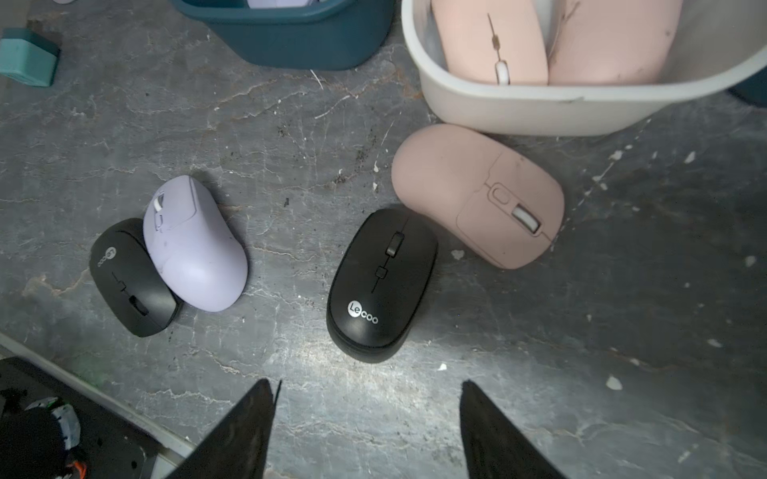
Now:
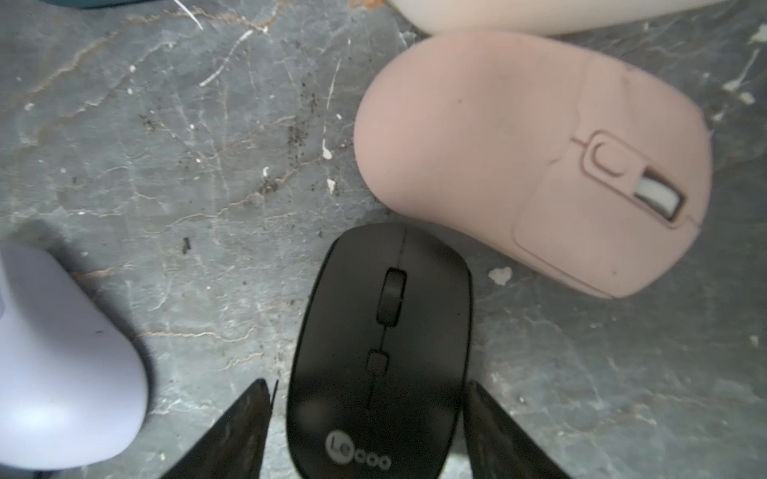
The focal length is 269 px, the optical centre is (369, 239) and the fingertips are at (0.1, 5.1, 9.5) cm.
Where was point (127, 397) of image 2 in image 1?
[235, 280]
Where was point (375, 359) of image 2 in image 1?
[380, 270]
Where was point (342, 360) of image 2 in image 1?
[364, 269]
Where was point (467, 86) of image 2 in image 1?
[447, 151]
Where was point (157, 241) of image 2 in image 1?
[270, 197]
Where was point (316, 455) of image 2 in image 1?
[342, 310]
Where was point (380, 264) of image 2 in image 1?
[392, 228]
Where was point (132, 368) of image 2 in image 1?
[241, 264]
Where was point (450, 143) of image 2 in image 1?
[435, 175]
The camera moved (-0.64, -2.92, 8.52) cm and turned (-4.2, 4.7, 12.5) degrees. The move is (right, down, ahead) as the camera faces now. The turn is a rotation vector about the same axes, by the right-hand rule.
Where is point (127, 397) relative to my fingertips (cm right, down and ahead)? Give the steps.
Match in image 1: (235, 280)
Lens distortion: small
With the camera's turn undone = (235, 280) rotated by (4.2, -4.7, -12.5) degrees = (219, 293)
Shift in y = 293 - 397 = -104 px
Pixels from centre = 293 - 239 = 54 px
Depth = (focal length * move down - pixels from centre * move ahead) / shift = (269 * (-2.92) - 54 * 8.52) / (-104) = (-785.48 - 460.08) / (-104) = -1245.56 / (-104) = 12.0 cm
Right of the camera ≈ -10.8 cm
Down from the camera ≈ 6.6 cm
Offset = (right, down, depth) - fingertips = (-10.8, 6.6, 12.0) - (0.1, 5.1, 9.5) = (-10.9, 1.5, 2.5) cm
If I closed now, would that point be between the fingertips? no
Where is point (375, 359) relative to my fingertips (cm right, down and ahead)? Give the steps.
Match in image 1: (380, 270)
Lens distortion: small
With the camera's turn undone = (380, 270) rotated by (4.2, -4.7, -12.5) degrees = (362, 250)
Shift in y = 250 - 359 = -109 px
Pixels from centre = 250 - 239 = 11 px
Depth = (focal length * move down - pixels from centre * move ahead) / shift = (269 * (-2.92) - 11 * 8.52) / (-109) = (-785.48 - 93.72) / (-109) = -879.2 / (-109) = 8.1 cm
Right of the camera ≈ 0.2 cm
Down from the camera ≈ 3.3 cm
Offset = (right, down, depth) - fingertips = (0.2, 3.3, 8.1) - (0.1, 5.1, 9.5) = (0.1, -1.8, -1.4) cm
If I closed now, would that point be between the fingertips? no
